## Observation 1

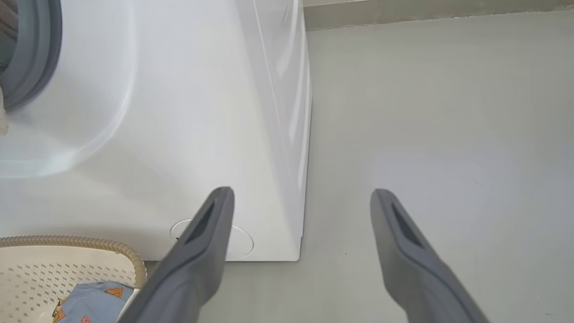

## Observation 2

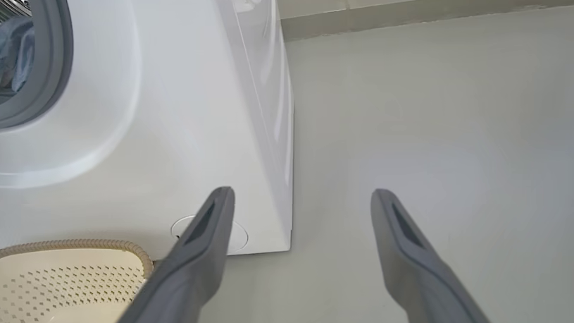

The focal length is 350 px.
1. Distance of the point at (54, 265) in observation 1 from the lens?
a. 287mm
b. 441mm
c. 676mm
b
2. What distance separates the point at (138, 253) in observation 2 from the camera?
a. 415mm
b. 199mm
a
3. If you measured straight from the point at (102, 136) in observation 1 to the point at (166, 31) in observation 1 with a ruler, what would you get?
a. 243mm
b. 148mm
b
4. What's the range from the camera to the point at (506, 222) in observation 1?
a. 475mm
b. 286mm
a
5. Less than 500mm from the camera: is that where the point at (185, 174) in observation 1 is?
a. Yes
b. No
a
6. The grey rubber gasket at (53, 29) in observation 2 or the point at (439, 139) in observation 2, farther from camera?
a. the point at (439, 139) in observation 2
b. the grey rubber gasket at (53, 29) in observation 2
a
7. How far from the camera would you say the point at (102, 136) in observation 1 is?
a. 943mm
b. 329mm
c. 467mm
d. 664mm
b
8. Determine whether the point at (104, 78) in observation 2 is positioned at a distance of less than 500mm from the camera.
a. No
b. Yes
b
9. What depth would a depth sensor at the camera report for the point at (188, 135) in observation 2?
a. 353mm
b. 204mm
a
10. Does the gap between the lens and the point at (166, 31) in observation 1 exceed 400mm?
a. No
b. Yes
a
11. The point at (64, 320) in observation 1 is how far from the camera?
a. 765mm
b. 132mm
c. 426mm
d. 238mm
c
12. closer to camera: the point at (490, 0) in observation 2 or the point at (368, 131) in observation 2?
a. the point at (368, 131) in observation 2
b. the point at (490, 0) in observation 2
a
